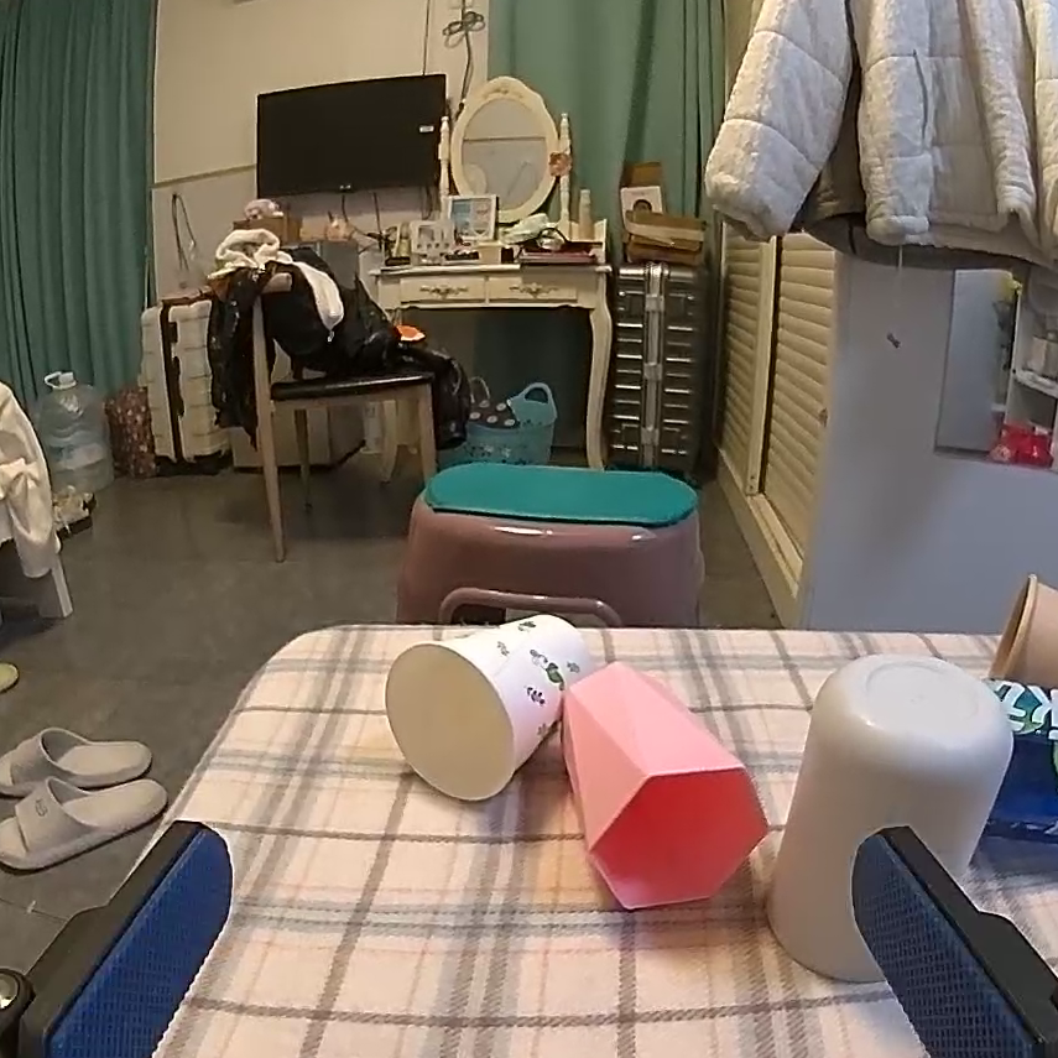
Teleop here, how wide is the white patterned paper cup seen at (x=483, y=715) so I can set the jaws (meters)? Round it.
The white patterned paper cup seen at (x=483, y=715): about 0.06 m.
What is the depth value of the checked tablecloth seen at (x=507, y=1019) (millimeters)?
Its depth is about 226 mm.
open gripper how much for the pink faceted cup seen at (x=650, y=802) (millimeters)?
About 61 mm across.
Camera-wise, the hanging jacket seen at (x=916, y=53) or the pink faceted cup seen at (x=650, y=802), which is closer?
The pink faceted cup is nearer the lens.
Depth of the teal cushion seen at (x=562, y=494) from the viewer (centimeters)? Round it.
I'd estimate 86 cm.
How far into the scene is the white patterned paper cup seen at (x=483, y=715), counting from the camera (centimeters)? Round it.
The white patterned paper cup seen at (x=483, y=715) sits about 31 cm away.
